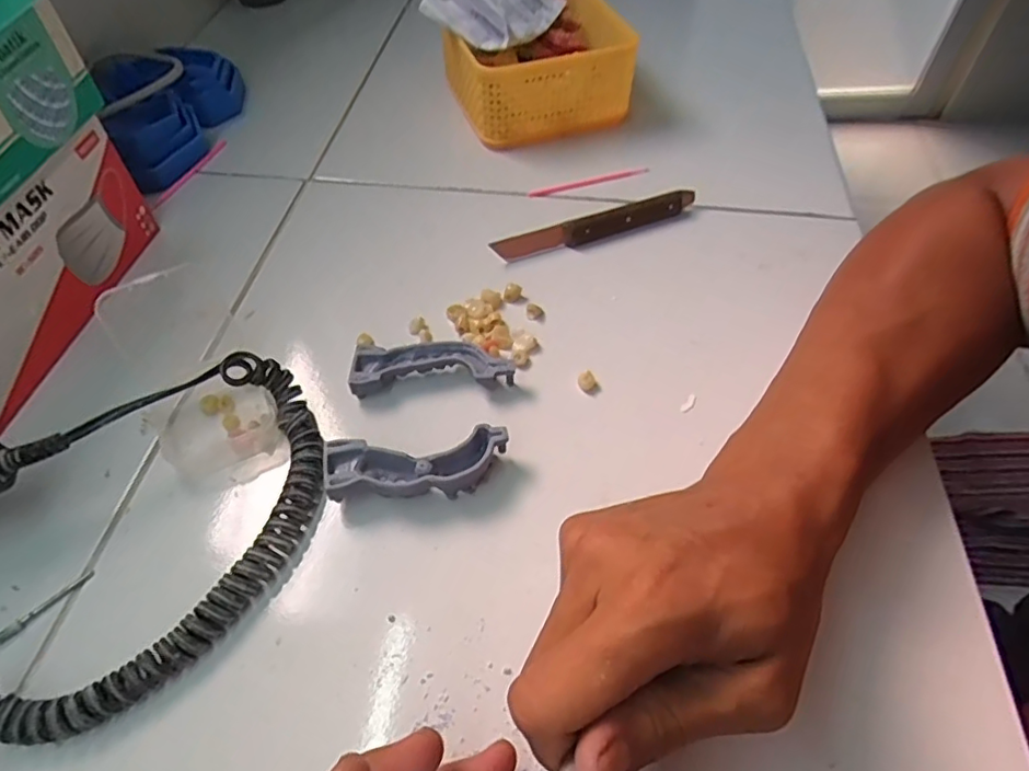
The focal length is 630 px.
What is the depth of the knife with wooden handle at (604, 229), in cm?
43.0
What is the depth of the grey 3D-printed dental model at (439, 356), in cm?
34.6
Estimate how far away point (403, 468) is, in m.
0.295
